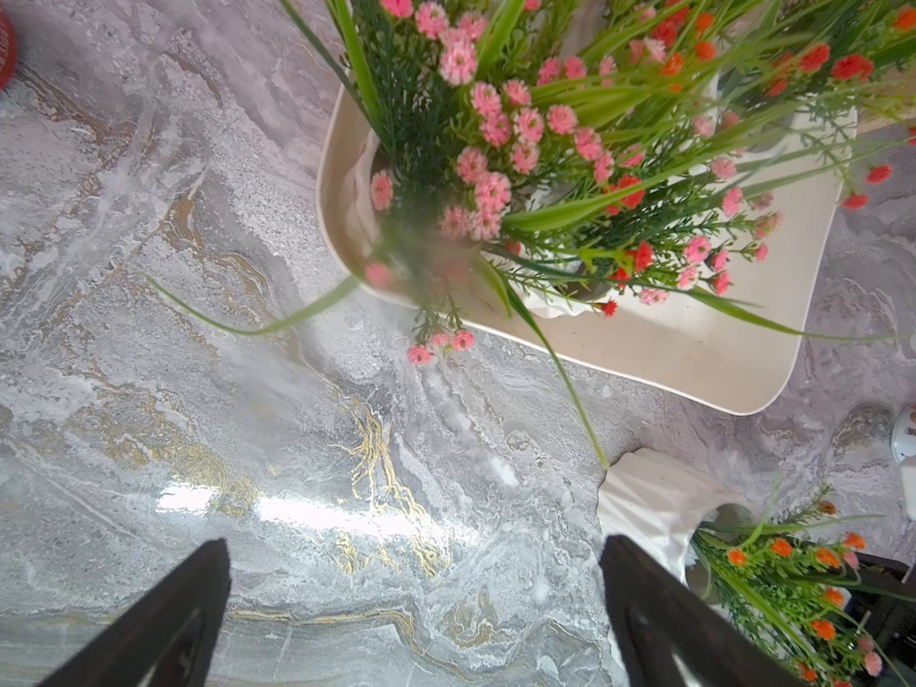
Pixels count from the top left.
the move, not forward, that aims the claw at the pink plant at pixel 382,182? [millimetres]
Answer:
Roughly 12 mm left and 73 mm up.
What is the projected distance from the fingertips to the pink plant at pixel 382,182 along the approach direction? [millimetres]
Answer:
About 77 mm along the axis.
